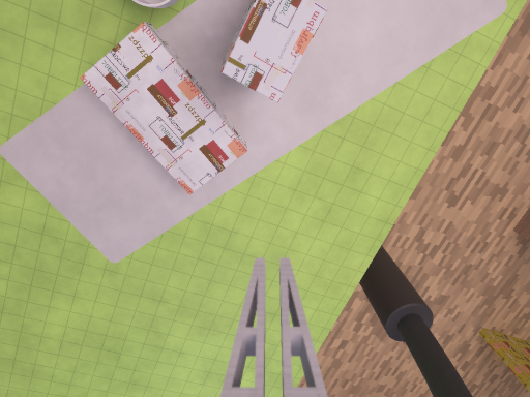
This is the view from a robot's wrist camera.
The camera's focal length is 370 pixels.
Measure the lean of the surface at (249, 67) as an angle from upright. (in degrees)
90

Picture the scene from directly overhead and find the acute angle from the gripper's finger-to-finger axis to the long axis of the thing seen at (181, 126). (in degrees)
54

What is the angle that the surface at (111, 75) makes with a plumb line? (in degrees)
90

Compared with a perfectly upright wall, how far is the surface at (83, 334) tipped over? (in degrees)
90

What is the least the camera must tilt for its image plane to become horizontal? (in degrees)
24

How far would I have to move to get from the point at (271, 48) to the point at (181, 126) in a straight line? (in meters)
0.18

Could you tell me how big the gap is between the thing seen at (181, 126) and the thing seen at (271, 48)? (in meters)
0.04

